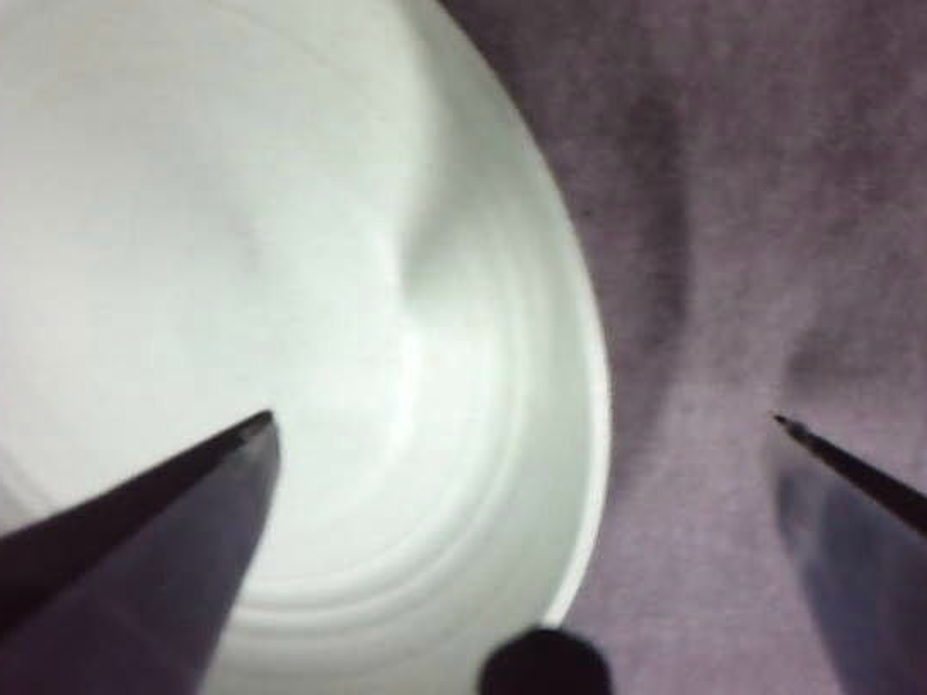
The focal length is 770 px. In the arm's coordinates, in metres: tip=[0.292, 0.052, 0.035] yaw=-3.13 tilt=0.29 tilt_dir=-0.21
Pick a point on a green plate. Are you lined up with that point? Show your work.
Green plate: pixel (183, 218)
Where the gripper would land: (570, 370)
Error right in the picture: about -0.088 m
Error up in the picture: about 0.026 m
Picture right, in the arm's axes = (cos(yaw), sin(yaw)) = (cos(-3.13), sin(-3.13)) = (-1.000, -0.012)
Picture up, in the arm's axes = (-sin(yaw), cos(yaw)) = (0.012, -1.000)
Move = error right * picture right + error up * picture up = -0.088 * (-1.000, -0.012) + 0.026 * (0.012, -1.000) = (0.088, -0.025) m
Goal = tip + move = (0.292, 0.052) + (0.088, -0.025) = (0.380, 0.027) m
Length of the move = sqrt(0.088^2 + (-0.025)^2) = 0.091 m
Lined up (within 0.02 m)? 0.091 >= 0.02, so no
